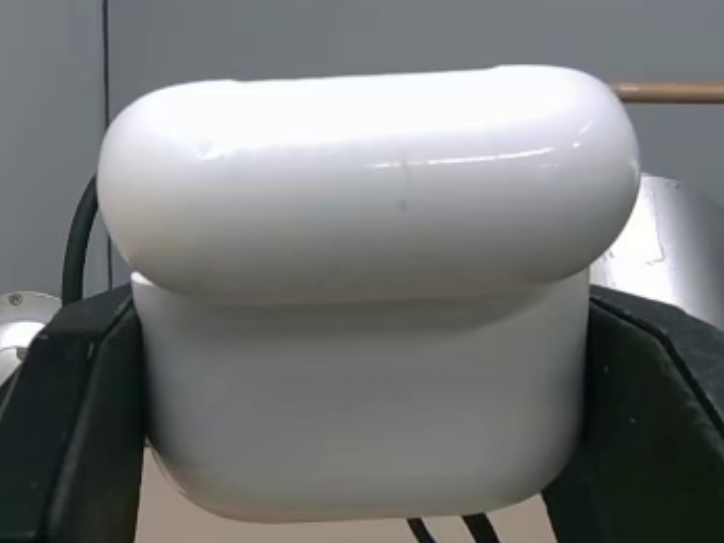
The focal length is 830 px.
[INFO] sensor-to-white case near x=365, y=296 distance: 7.9 centimetres.
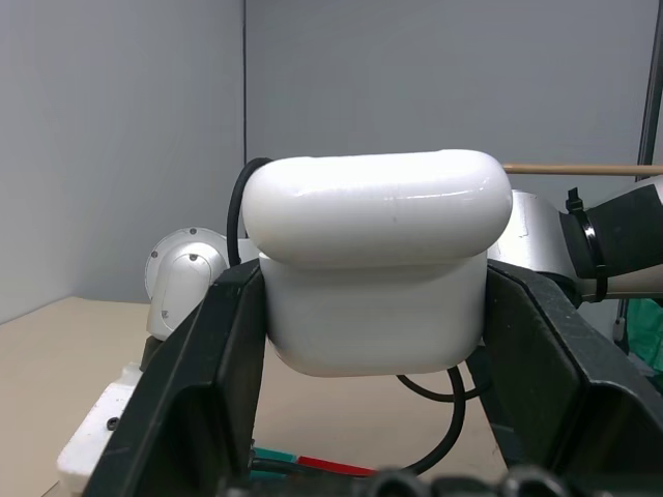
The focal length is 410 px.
[INFO] sensor-to-point x=318, y=189 distance: 7.3 centimetres.
